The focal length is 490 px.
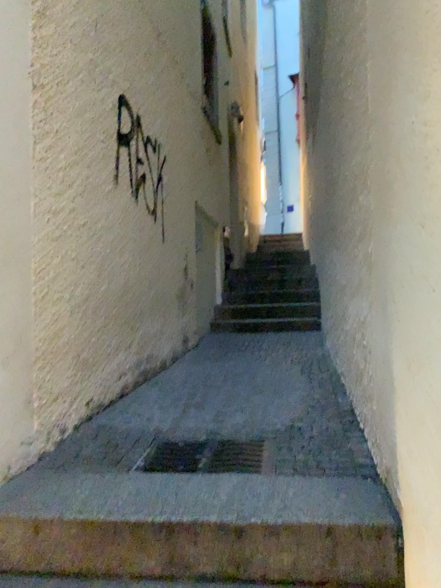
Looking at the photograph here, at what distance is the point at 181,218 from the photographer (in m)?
4.62

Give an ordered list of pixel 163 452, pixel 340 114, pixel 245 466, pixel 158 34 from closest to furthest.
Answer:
pixel 245 466 < pixel 163 452 < pixel 340 114 < pixel 158 34

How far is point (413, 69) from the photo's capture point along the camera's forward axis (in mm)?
1005

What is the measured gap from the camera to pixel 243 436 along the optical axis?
221cm

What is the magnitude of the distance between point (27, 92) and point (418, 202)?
1581mm

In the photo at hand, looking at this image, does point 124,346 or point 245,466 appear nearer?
point 245,466

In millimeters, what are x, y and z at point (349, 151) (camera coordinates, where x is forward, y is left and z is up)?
(2258, -599, 629)

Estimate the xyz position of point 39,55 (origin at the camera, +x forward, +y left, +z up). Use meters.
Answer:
(2.00, 0.74, 0.95)

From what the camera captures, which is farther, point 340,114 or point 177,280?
point 177,280

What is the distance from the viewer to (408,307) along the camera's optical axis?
112 cm

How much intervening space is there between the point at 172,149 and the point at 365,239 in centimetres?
291

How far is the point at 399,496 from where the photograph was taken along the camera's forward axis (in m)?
1.27

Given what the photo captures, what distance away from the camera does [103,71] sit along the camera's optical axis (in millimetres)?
2705

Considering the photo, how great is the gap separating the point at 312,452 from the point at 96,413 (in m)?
1.18

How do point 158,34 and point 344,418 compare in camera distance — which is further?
point 158,34

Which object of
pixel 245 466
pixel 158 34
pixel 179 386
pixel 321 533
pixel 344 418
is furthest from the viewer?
pixel 158 34

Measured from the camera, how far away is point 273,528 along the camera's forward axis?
137cm

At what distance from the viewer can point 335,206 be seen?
3.35 m

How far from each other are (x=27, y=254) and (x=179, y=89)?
344 cm

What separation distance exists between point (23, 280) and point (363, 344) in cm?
133

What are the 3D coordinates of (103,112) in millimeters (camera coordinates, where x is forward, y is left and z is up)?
(2703, 643, 969)

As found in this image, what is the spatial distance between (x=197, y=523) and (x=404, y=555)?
563mm

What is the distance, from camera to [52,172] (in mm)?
2129
